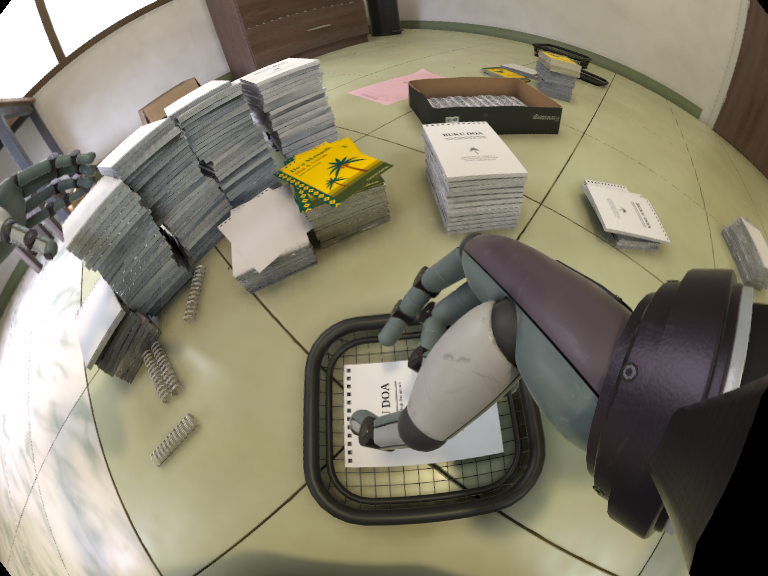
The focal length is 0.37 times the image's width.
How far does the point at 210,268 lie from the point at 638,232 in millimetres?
692

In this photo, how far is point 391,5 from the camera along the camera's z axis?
1.384m

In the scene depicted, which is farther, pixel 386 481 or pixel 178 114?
pixel 178 114

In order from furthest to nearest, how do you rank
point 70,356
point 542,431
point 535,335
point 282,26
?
point 282,26, point 70,356, point 542,431, point 535,335

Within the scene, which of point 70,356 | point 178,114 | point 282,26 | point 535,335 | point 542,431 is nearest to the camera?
point 535,335

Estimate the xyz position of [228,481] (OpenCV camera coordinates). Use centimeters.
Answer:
(-17.5, 21.7, 23.3)

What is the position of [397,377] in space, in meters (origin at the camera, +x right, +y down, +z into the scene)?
(0.014, 0.090, 0.275)

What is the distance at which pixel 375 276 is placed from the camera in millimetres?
359

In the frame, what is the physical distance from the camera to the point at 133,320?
30.9 cm

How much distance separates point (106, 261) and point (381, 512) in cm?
41.9

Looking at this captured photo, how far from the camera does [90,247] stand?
0.203 meters

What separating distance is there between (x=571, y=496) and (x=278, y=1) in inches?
80.19

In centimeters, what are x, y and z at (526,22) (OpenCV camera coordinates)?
(104.0, -193.8, 123.1)

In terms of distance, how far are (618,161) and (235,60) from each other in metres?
1.943

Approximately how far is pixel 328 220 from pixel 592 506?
0.464m

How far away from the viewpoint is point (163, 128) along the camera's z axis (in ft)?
0.855

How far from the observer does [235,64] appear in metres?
1.197

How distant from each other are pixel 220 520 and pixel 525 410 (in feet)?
1.154

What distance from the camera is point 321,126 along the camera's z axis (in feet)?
1.452

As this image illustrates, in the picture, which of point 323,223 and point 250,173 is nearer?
point 323,223

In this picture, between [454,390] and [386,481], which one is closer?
[454,390]

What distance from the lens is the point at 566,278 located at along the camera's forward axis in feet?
0.226

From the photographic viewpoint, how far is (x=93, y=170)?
7.04 inches
